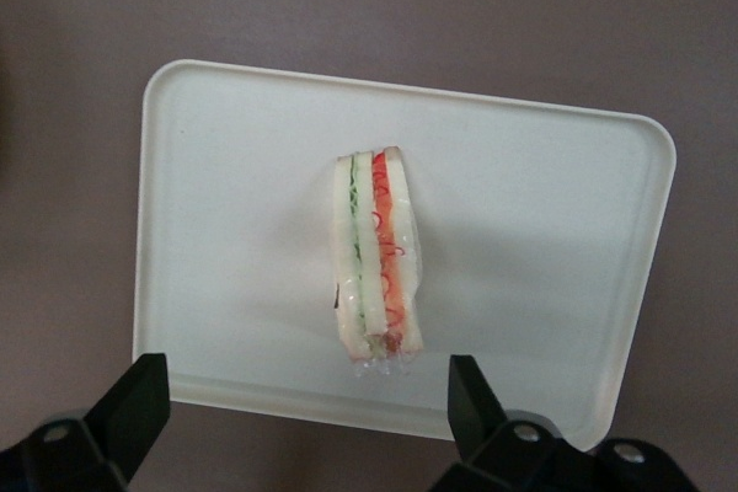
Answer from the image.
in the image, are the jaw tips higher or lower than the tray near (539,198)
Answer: lower
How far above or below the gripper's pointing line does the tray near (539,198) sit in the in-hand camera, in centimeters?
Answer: 2.9 up
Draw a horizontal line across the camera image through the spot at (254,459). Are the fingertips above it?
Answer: yes
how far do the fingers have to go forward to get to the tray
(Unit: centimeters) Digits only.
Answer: 18.7
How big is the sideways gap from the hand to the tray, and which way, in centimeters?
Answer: 15.2 right
